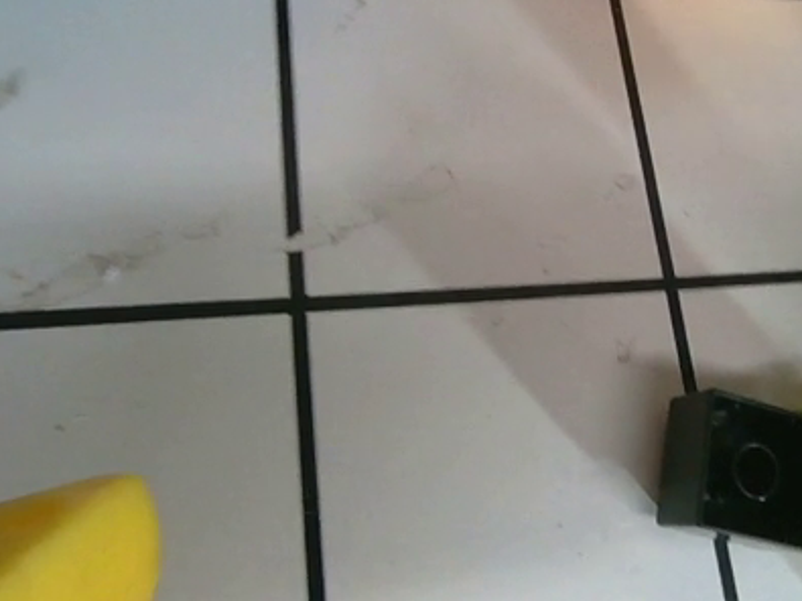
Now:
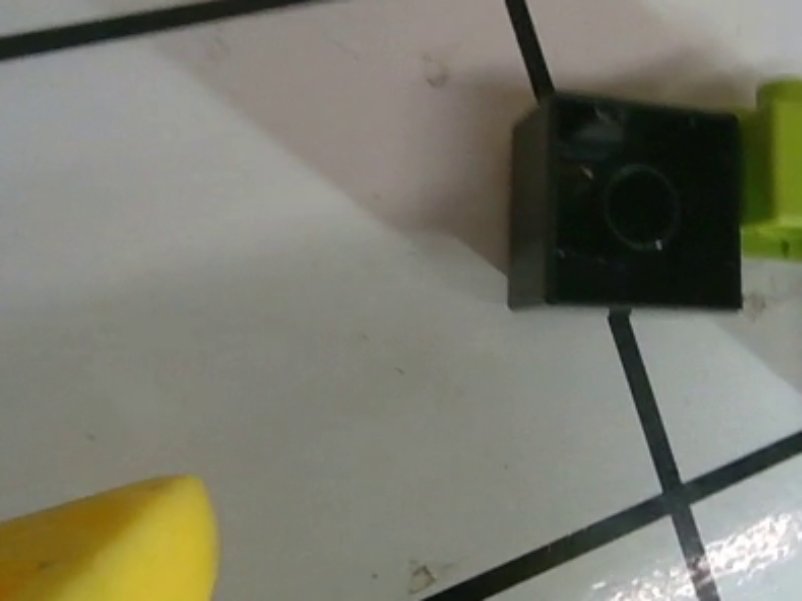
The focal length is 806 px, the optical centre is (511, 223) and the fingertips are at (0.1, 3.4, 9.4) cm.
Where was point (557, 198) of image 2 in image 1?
[708, 459]
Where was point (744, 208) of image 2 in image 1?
out of view
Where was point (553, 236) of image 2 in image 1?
[704, 484]
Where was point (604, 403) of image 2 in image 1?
out of view
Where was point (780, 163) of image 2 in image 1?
out of view
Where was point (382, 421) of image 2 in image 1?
[565, 587]
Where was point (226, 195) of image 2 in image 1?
[490, 414]
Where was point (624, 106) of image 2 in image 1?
[753, 405]
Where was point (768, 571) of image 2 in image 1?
out of view
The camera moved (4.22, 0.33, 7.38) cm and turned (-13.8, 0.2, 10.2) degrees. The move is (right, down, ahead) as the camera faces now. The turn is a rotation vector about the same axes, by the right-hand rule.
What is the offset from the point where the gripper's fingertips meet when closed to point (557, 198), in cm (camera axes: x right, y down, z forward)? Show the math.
In image 1: (708, 459)
Lens distortion: small
Without the rotation = (708, 459) rotated by (13.8, -0.2, -10.2) degrees = (719, 223)
Disparity in x = 719 - 557 = 162 px
Pixels from centre = 719 - 511 = 208 px
Depth = (focal length · move right - pixels from centre · move ahead) / disparity = (806 · 4.22 - 208 · 7.38) / 162 = (3401.32 - 1535.04) / 162 = 1866.28 / 162 = 11.5 cm
Right of the camera = (x - centre x) · depth / focal length = (557 - 511) · 11.5 / 806 = 0.7 cm
Down from the camera = (y - centre y) · depth / focal length = (198 - 223) · 11.5 / 806 = -0.4 cm
From the fingertips = (right, down, depth) - fingertips = (0.7, -0.4, 11.5) - (0.1, 3.4, 9.4) = (0.6, -3.8, 2.1) cm
Between the fingers? no
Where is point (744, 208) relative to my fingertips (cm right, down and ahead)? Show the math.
In image 1: out of view, so can't triangulate
Estimated depth ≈ 12.2 cm
Right of the camera = (x - centre x) · depth / focal length = (744 - 511) · 12.2 / 806 = 3.5 cm
Down from the camera = (y - centre y) · depth / focal length = (208 - 223) · 12.2 / 806 = -0.2 cm
From the fingertips = (right, down, depth) - fingertips = (3.5, -0.2, 12.2) - (0.1, 3.4, 9.4) = (3.4, -3.6, 2.8) cm
Between the fingers? no
